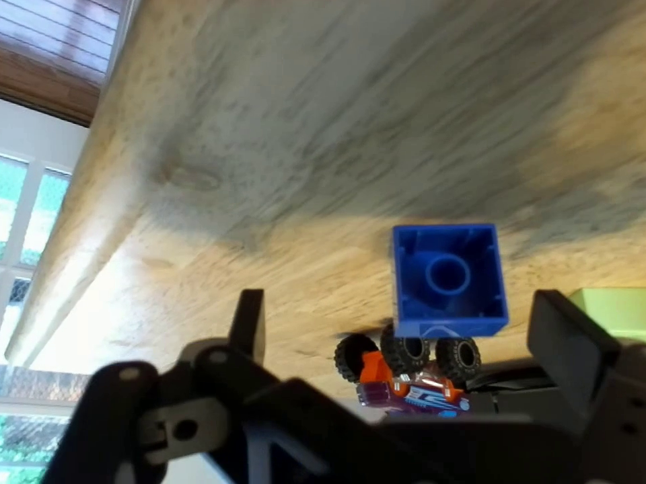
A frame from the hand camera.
Would the blue building block at pixel x=451, y=298 make it through a 5 cm-wide passage? (yes/no)
yes
Given the lime-green building block at pixel x=624, y=308 and the blue building block at pixel x=451, y=298, return the one closer to the camera.
the blue building block
